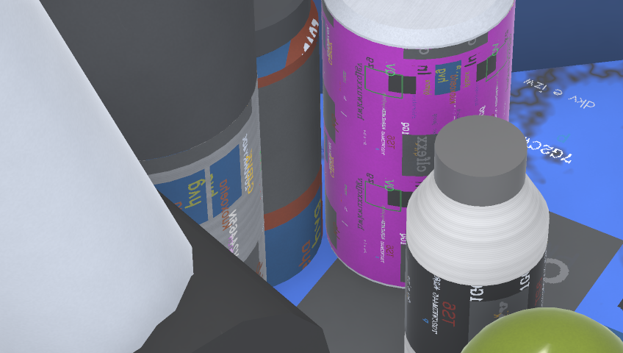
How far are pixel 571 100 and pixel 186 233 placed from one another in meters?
0.326

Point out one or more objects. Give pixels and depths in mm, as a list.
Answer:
- bottle (472, 237): 711 mm

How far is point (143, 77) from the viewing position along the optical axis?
613 mm

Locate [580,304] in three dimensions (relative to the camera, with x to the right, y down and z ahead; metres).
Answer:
(0.098, 0.046, 0.795)

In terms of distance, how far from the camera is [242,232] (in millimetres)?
678

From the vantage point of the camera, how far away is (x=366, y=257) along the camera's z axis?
793mm

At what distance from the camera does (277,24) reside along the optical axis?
2.365ft

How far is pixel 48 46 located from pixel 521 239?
0.875ft

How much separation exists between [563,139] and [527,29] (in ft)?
0.159

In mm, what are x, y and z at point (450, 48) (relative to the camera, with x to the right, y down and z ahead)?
(46, -42, 721)

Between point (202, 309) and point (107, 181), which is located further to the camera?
point (202, 309)

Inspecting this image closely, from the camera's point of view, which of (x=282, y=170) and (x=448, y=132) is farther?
(x=282, y=170)

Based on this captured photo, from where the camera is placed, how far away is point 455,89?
2.409ft

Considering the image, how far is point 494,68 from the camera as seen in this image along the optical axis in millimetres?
741

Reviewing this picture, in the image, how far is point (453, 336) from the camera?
2.424 ft

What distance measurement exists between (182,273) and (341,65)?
197mm

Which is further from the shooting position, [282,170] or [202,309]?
[282,170]

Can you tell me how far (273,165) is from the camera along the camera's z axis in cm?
75.7
